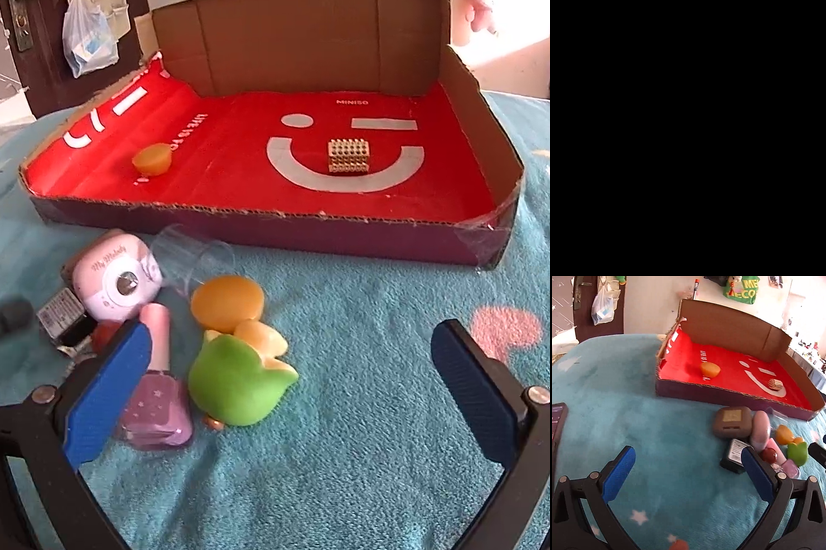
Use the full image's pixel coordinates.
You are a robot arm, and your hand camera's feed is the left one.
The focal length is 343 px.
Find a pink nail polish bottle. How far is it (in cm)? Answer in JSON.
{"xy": [155, 389], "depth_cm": 13.1}
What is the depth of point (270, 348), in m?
0.141
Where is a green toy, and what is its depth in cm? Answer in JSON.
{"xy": [235, 387], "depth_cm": 12.2}
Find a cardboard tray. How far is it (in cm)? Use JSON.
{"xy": [267, 223], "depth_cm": 18.3}
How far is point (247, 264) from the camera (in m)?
0.206
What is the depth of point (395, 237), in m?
0.172
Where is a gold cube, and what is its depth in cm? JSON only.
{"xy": [348, 155], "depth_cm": 24.7}
